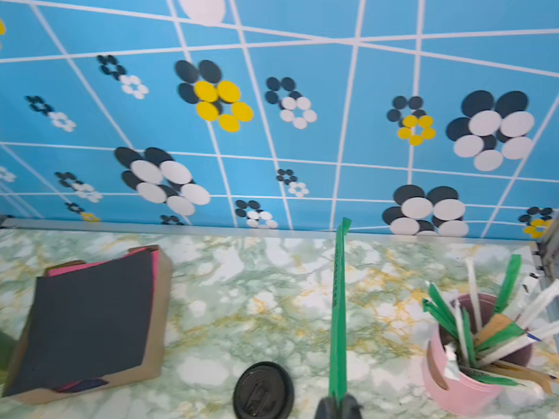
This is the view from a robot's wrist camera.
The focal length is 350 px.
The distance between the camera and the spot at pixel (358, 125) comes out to 484 mm.
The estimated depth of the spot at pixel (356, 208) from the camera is 607 mm.
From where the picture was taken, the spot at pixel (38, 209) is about 771 mm away.
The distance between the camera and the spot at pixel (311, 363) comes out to 502 mm.
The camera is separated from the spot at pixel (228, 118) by 521 mm.
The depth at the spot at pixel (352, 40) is 404 mm.
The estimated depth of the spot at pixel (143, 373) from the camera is 508 mm.
